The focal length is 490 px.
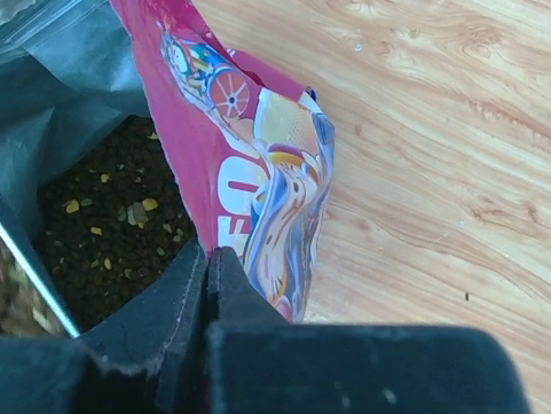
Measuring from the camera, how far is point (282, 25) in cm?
44.3

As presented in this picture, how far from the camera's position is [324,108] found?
44.1 cm

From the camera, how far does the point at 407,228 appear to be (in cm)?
44.0

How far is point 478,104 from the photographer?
17.28 inches

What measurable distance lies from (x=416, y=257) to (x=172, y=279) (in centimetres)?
36.0

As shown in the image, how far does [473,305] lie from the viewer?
0.44 m

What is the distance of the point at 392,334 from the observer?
0.04 m

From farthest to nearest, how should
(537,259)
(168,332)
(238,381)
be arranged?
(537,259) > (168,332) > (238,381)

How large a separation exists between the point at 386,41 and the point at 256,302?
39.4cm

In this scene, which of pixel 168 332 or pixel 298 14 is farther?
pixel 298 14

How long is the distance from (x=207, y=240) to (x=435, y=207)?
34.2 centimetres

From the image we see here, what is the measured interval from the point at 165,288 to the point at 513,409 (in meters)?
0.08

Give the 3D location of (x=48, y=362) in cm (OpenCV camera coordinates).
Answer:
(-1.6, 1.1, 3.3)

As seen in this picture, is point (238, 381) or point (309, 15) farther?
point (309, 15)

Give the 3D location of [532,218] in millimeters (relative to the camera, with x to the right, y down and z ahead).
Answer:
(216, 9, 437)

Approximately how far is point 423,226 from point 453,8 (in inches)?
7.57

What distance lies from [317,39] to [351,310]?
0.793ft

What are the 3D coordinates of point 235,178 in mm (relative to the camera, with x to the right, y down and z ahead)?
(-13, -9, 152)

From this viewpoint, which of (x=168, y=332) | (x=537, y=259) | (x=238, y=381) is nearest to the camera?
(x=238, y=381)

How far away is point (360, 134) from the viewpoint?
0.44 m

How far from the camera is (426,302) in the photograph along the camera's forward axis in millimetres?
439

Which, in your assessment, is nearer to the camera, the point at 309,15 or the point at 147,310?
the point at 147,310

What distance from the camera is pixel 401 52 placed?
440 millimetres
